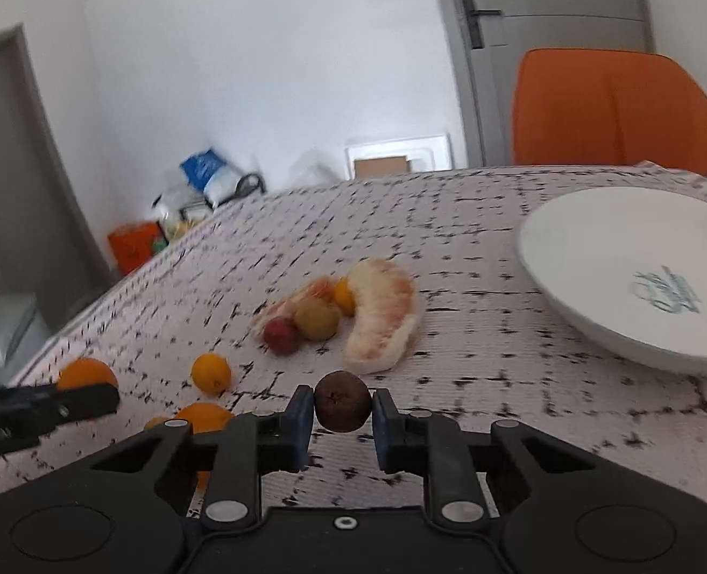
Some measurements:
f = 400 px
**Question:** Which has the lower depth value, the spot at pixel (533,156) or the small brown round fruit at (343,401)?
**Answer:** small brown round fruit at (343,401)

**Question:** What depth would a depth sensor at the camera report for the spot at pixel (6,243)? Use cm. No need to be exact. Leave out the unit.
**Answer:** 174

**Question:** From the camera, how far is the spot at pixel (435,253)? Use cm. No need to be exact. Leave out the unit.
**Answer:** 31

